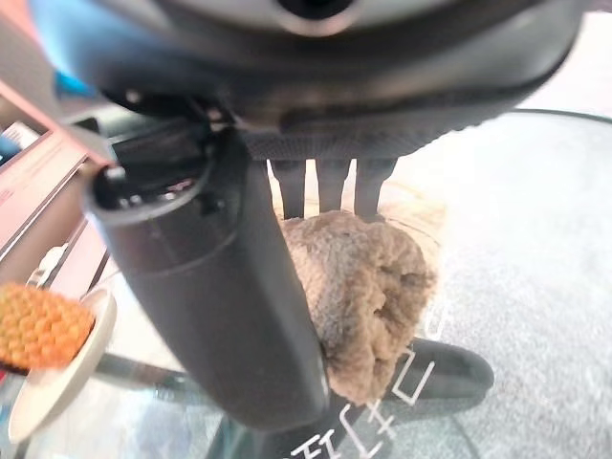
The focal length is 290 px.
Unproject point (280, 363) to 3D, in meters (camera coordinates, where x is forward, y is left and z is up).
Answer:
(0.073, 0.006, -0.031)

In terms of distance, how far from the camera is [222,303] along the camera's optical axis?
0.06 meters

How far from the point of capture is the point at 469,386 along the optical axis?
0.389 ft

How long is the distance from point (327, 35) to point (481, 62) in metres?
0.02

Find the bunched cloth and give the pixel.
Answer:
[364, 288]

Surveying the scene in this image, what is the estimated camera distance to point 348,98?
1.86 inches

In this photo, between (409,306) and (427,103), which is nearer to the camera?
(427,103)

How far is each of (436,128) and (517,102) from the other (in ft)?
0.04

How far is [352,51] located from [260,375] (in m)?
0.07

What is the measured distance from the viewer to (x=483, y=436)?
10.8 centimetres

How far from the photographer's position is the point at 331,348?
0.09 meters

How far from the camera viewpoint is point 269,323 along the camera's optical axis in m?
0.07

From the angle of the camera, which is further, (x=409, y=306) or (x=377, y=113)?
(x=409, y=306)

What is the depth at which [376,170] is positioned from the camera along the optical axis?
97mm

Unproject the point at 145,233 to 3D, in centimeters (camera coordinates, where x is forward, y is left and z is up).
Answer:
(5.1, 2.8, 0.1)

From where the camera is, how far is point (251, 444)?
173 mm

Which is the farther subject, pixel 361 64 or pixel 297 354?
pixel 297 354
